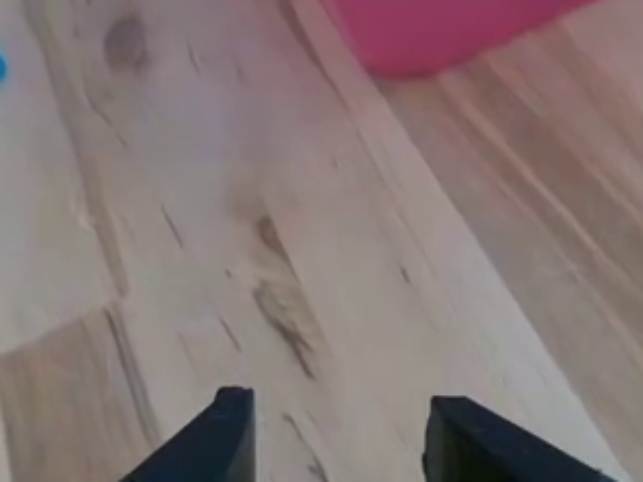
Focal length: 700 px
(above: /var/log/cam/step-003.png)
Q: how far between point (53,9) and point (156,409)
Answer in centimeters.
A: 17.9
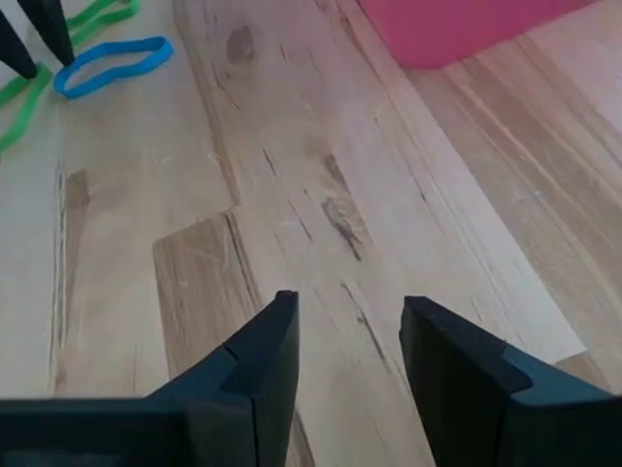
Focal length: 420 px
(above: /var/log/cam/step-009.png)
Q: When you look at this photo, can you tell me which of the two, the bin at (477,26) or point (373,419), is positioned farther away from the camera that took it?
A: bin at (477,26)
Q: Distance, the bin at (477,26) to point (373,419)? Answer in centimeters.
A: 17.1
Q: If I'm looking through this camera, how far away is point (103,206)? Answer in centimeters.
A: 20.4
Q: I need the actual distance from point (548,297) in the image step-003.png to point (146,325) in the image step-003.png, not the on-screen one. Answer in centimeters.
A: 10.2
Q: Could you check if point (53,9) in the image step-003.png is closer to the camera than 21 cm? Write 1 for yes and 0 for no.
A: 0
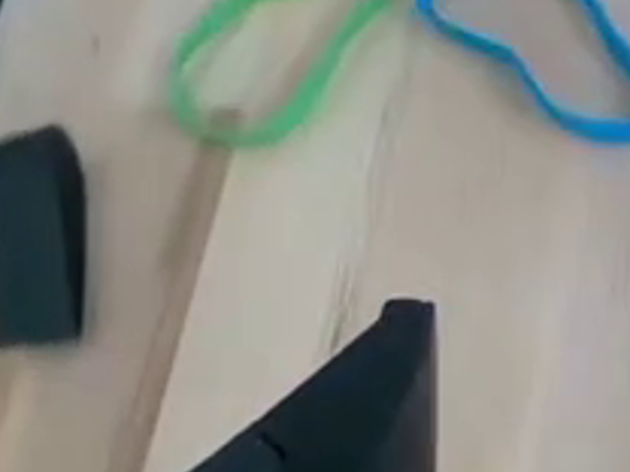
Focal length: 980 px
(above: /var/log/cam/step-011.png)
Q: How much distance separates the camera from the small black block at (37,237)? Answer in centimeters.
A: 25.8
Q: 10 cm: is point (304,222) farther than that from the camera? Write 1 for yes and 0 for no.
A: 1
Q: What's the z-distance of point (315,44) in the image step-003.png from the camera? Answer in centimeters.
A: 22.9
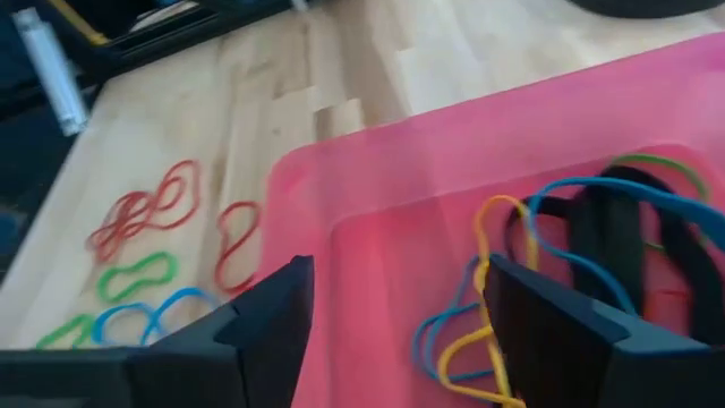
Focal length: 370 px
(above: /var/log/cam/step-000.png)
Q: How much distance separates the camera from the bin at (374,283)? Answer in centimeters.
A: 23.1
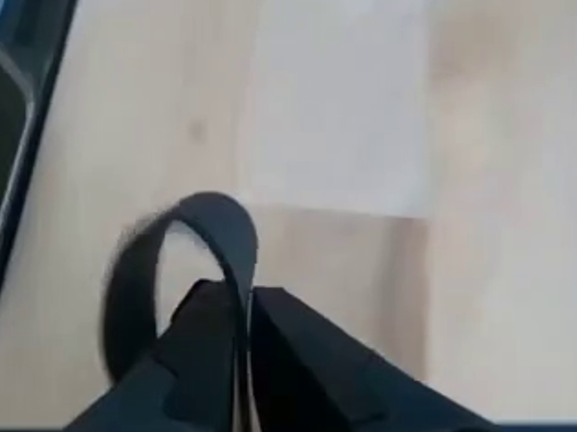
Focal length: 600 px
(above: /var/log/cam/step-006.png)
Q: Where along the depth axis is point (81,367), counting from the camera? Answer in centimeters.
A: 12.3
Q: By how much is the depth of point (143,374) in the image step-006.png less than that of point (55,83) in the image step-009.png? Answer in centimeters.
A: 19.3
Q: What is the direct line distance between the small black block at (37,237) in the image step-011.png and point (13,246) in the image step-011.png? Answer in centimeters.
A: 0.6
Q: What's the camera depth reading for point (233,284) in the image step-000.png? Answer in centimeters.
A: 26.3
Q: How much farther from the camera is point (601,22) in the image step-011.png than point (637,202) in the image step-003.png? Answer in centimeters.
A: 5.9
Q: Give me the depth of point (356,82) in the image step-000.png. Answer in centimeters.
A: 35.7
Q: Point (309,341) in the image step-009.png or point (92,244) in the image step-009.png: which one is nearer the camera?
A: point (309,341) in the image step-009.png
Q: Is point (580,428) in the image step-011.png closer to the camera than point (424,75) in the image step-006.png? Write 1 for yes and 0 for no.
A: 0
